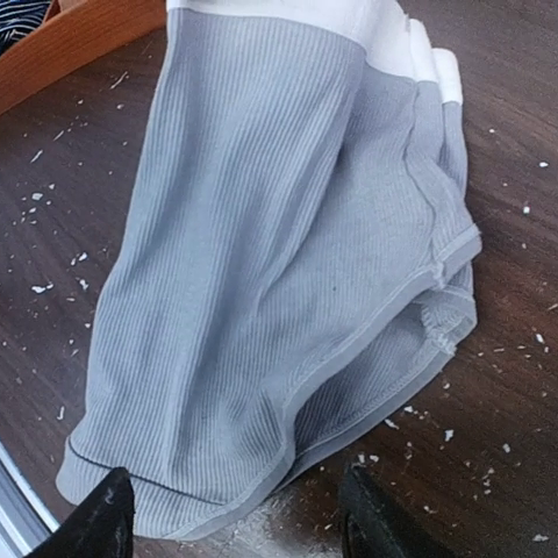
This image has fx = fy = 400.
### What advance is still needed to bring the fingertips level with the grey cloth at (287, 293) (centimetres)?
7.2

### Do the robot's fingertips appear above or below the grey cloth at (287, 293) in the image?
below

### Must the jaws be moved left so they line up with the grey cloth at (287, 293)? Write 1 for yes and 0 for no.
0

